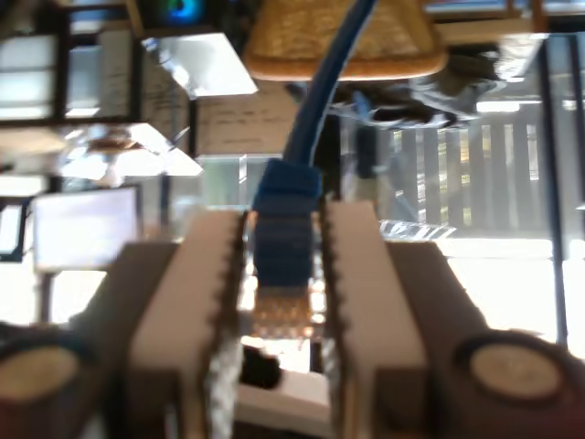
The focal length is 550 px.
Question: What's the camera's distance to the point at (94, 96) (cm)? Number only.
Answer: 271.4

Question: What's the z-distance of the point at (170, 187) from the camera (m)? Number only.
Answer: 2.687

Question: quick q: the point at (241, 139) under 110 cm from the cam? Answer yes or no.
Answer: No.

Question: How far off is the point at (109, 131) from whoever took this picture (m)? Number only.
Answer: 1.736

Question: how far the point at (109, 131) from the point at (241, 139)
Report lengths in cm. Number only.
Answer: 83.9

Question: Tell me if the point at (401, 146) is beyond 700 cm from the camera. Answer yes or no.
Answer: No.

